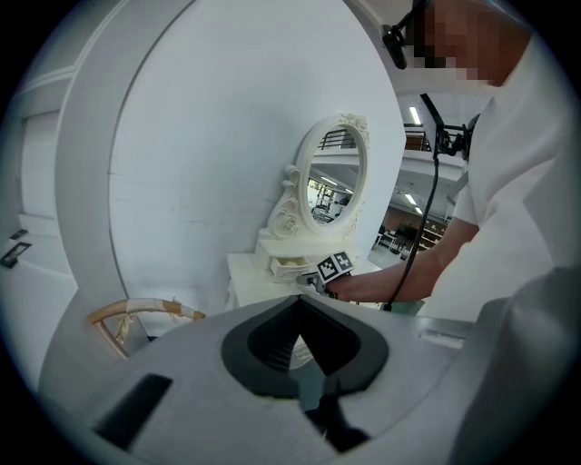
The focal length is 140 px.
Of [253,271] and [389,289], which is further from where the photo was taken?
[253,271]

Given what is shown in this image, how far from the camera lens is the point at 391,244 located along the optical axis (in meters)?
4.97

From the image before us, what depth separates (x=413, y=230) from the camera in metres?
4.58

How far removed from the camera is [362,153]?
0.77m

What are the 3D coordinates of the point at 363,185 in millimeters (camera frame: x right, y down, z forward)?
(484, -318, 857)

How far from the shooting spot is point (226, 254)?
0.60m

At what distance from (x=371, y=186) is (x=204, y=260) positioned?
1.21 m

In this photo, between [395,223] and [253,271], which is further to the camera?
[395,223]

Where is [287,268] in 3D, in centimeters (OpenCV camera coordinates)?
(-2.2, 13.7, 50.2)

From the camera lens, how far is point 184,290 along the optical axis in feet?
1.80

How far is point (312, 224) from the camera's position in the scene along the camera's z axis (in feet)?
2.38

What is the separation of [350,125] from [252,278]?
88.3 centimetres

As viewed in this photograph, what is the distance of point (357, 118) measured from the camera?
586 millimetres

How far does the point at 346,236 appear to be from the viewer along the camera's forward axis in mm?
965

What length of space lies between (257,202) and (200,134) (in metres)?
0.35

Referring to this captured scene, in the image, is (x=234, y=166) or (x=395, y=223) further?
(x=395, y=223)

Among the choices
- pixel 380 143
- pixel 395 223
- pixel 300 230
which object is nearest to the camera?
pixel 300 230

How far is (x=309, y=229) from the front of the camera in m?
0.74

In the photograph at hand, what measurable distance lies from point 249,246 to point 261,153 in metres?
0.42

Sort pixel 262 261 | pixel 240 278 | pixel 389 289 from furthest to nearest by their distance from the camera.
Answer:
pixel 262 261 > pixel 240 278 > pixel 389 289

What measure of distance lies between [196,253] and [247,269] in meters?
0.25

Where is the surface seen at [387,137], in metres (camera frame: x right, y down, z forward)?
(0.780, -0.785, 0.873)

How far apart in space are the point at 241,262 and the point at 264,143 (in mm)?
514
